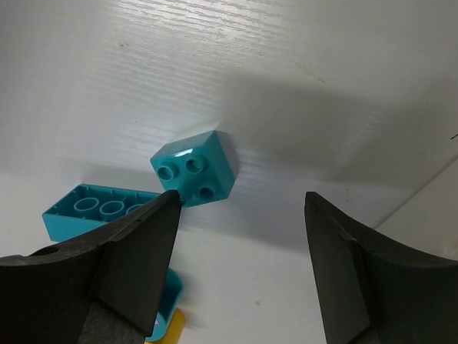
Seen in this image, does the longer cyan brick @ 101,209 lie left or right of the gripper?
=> left
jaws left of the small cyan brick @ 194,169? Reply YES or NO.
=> NO
